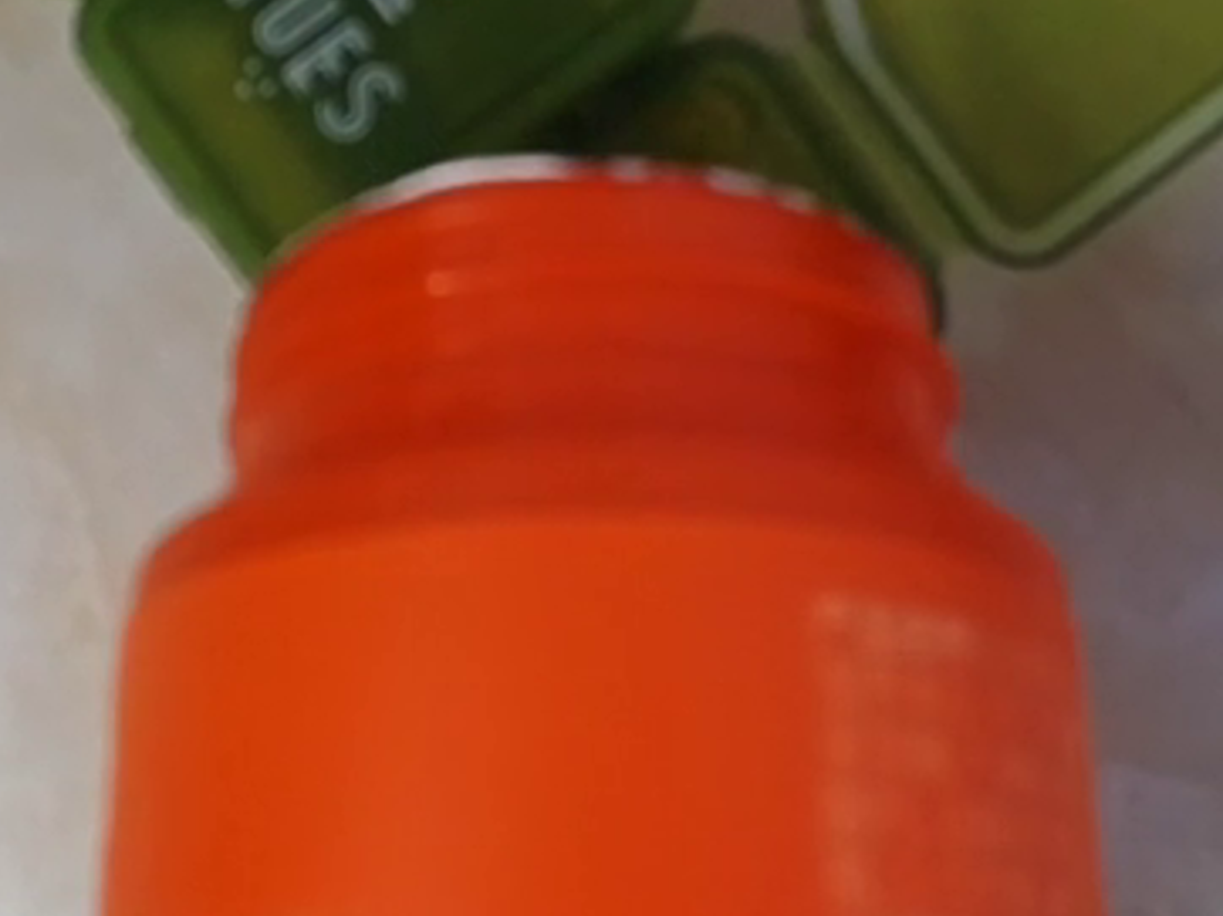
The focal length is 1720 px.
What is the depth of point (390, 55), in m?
0.119
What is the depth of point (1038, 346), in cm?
14.4
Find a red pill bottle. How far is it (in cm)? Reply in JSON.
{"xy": [606, 755], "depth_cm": 6.4}
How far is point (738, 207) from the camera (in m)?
0.082
